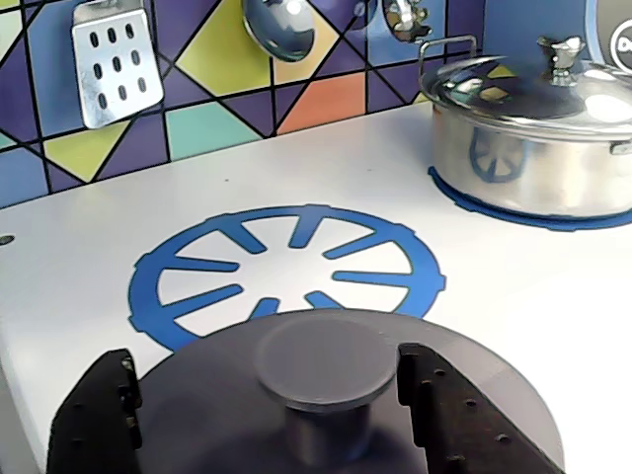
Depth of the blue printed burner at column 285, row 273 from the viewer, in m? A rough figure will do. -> about 0.20 metres
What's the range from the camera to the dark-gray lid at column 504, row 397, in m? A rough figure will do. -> about 0.15 metres
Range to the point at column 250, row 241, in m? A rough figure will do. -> about 0.23 metres
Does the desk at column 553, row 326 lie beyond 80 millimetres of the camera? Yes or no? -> yes
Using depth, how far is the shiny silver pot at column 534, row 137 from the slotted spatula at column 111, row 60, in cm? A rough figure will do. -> about 16 centimetres
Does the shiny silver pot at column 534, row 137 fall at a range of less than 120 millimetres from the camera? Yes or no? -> no
